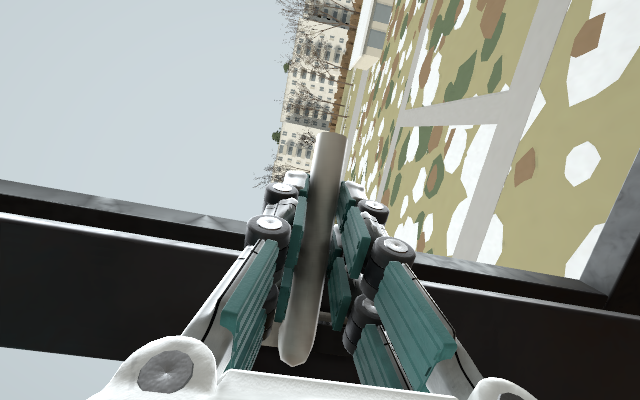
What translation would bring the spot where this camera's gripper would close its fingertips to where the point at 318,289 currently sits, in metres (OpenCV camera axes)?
(0.000, 0.030, -0.003)

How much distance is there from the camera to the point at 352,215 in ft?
0.40

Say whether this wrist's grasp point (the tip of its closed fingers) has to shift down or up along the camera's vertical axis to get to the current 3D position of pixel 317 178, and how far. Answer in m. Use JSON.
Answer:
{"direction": "up", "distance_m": 0.027}

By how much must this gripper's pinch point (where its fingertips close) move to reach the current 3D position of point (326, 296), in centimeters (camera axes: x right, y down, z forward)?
(0.6, 5.1, 4.9)

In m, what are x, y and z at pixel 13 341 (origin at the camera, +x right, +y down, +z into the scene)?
(-0.187, 0.086, 0.172)

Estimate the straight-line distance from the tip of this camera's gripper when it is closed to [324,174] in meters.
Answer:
0.03

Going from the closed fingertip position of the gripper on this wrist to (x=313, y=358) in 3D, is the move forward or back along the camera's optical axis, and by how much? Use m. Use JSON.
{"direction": "forward", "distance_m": 0.044}

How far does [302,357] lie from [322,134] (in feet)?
0.38

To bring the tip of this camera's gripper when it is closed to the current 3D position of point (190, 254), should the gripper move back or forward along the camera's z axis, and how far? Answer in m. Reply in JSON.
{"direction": "forward", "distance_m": 0.040}

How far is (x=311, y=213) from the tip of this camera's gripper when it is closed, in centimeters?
1.0

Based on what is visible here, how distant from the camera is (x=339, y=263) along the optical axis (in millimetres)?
133

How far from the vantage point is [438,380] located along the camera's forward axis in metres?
0.07

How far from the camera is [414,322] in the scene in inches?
2.92

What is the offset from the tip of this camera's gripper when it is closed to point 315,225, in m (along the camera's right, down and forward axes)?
(-0.001, -0.003, -0.002)

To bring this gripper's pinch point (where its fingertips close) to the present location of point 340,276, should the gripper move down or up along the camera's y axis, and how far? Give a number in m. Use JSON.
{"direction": "down", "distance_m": 0.018}

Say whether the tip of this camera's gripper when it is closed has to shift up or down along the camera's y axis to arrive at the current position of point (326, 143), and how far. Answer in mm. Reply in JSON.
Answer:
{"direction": "up", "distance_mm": 46}

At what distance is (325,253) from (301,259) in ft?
0.04

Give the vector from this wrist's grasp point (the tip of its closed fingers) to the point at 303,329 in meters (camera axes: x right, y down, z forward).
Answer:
(-0.007, 0.049, -0.008)

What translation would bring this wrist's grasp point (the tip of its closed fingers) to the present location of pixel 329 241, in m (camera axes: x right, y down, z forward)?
(0.006, 0.006, 0.002)
